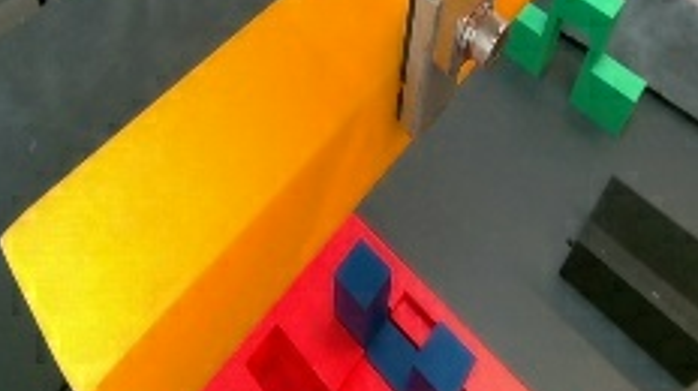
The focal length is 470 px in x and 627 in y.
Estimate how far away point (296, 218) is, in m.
0.129
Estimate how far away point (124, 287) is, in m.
0.104
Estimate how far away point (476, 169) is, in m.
0.502
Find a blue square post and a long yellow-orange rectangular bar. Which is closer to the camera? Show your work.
Blue square post: pixel (362, 281), depth ≈ 32.7 cm
Long yellow-orange rectangular bar: pixel (151, 260), depth ≈ 10.7 cm
Depths: 10.7 < 32.7
Closer to the camera: long yellow-orange rectangular bar
